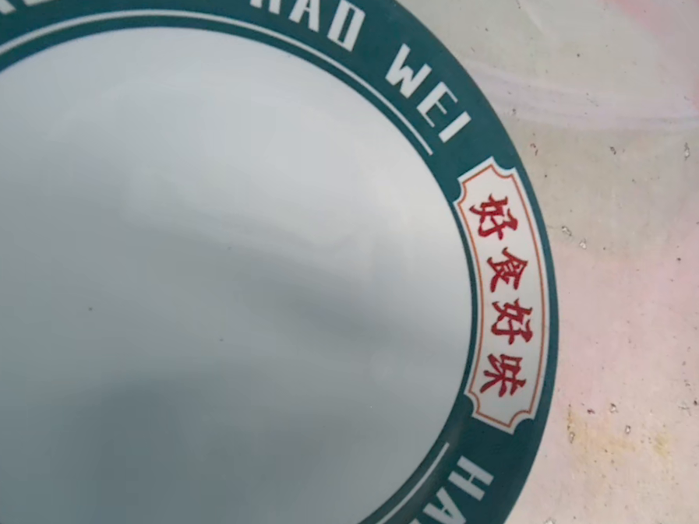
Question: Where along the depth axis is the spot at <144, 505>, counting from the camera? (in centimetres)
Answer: approximately 13.1 cm

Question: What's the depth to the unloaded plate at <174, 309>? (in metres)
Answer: approximately 0.149 m

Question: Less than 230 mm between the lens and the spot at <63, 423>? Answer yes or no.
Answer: yes

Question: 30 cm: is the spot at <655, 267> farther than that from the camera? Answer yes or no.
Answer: no

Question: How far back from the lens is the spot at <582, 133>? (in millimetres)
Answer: approximately 218 mm

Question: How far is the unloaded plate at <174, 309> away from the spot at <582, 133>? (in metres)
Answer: approximately 0.171 m

